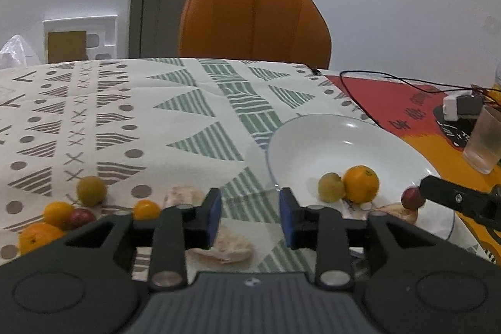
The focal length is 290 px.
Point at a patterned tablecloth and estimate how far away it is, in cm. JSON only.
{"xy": [61, 108], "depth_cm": 31.4}
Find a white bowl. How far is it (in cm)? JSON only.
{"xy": [347, 139], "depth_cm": 33.8}
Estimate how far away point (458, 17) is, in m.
0.666
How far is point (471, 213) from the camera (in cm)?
13.9
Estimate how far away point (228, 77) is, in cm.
46.4
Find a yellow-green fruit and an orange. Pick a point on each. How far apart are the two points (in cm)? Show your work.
Yellow-green fruit: pixel (331, 187), depth ≈ 25.2 cm
Orange: pixel (361, 183), depth ≈ 25.4 cm
Difference in the image plane ≈ 3.0 cm
Depth difference = 25.4 - 25.2 = 0.2 cm
Distance = √(difference in the image plane² + depth difference²) = √(3.0² + 0.2²) = 3.0 cm
